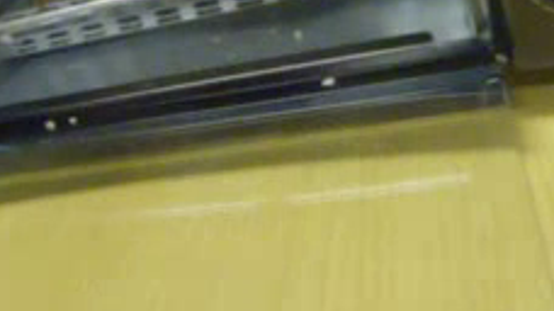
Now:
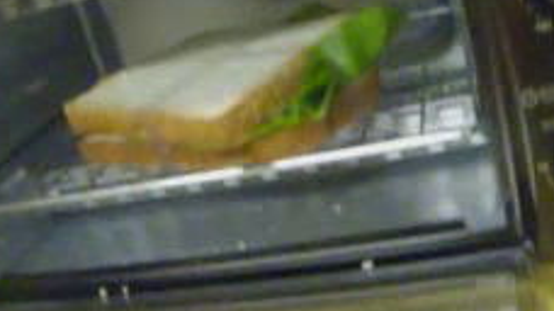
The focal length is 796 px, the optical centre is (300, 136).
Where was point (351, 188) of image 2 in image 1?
[312, 16]
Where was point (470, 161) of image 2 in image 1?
out of view
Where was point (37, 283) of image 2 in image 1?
out of view
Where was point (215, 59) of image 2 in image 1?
out of view
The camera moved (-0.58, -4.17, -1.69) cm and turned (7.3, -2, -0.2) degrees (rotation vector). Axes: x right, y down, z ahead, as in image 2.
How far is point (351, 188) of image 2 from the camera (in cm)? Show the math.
In image 1: (312, 16)
Lens distortion: too large to triangulate
Estimated depth ≈ 33.2 cm
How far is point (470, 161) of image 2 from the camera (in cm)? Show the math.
In image 1: out of view, so can't triangulate
Estimated depth ≈ 31.7 cm
